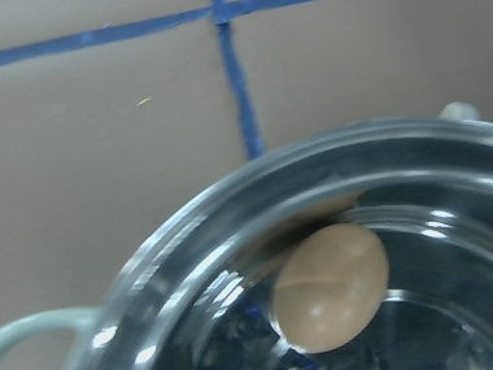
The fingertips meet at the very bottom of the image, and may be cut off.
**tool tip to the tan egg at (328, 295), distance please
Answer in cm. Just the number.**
9.3

